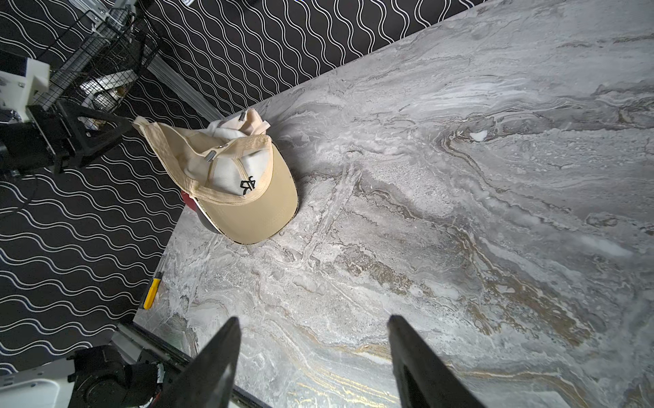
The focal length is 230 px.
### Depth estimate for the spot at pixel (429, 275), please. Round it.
30 cm.

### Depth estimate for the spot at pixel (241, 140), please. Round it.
49 cm.

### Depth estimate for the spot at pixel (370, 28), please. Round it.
56 cm.

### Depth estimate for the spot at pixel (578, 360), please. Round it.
21 cm.

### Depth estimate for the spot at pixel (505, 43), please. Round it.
39 cm.

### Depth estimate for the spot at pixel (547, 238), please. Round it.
25 cm.

